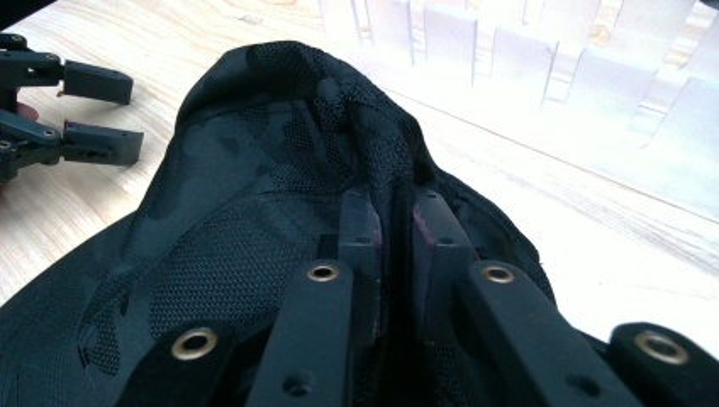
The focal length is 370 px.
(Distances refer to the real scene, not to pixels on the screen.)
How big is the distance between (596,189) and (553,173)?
2.2 cm

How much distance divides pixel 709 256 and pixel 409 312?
172 millimetres

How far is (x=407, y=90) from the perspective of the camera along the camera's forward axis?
25.4cm

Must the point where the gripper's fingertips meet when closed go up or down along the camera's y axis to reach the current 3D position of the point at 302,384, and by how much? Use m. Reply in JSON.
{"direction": "down", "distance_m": 0.018}

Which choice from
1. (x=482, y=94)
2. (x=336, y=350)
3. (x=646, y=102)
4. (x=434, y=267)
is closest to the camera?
(x=336, y=350)

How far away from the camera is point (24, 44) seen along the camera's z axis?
24.4 centimetres

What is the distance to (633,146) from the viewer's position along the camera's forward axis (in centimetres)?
18.8

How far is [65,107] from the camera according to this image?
29.0 centimetres

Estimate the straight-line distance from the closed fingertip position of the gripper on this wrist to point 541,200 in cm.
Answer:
12.4

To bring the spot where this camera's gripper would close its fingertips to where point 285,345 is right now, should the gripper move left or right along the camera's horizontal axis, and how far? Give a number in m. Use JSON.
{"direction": "left", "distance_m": 0.020}

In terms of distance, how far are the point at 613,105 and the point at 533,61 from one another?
0.043m

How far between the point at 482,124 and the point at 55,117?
31.9 centimetres

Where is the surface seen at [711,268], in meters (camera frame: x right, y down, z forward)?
(0.162, 0.030, 0.169)

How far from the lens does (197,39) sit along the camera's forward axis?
322mm

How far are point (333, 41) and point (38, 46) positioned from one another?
296mm

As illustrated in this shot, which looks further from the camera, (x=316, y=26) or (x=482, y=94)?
(x=316, y=26)

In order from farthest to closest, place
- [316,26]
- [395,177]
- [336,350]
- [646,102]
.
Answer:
[316,26] → [646,102] → [395,177] → [336,350]

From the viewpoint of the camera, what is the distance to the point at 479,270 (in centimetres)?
7.2

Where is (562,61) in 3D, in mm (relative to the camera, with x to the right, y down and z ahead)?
(98, -68, 177)

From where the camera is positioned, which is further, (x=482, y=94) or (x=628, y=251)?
(x=482, y=94)

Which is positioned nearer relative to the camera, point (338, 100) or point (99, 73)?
point (338, 100)

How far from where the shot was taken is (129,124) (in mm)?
271

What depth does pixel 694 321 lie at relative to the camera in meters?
0.159

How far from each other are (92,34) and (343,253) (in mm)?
405

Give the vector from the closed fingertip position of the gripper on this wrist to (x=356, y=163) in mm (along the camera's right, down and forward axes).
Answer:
(-9, -19, 5)

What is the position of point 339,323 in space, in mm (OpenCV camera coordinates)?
(-3, 19, 59)

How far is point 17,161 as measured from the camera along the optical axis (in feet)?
0.620
